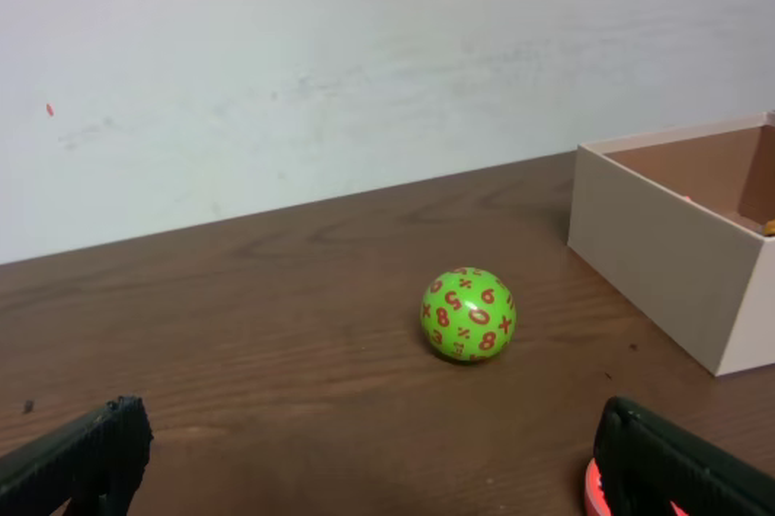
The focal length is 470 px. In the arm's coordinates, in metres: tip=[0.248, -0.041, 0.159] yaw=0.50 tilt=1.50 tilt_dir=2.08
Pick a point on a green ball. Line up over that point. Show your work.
Green ball: at (468, 305)
Spot straight below the gripper: below the picture
Error right in the picture ≈ 0.057 m
Error up in the picture ≈ 0.185 m
Picture right, in the arm's axes = (cos(yaw), sin(yaw)) = (cos(0.50), sin(0.50)) = (0.878, 0.479)
Picture up, in the arm's axes = (-sin(yaw), cos(yaw)) = (-0.479, 0.878)
Move = error right * picture right + error up * picture up = 0.057 * (0.878, 0.479) + 0.185 * (-0.479, 0.878) = (-0.039, 0.190) m
Target = tip + move = (0.248, -0.041) + (-0.039, 0.190) = (0.209, 0.149) m
Distance to move = sqrt((-0.039)^2 + 0.190^2) = 0.194 m
Lined up already (within 0.02 m)? 0.194 >= 0.02, so no
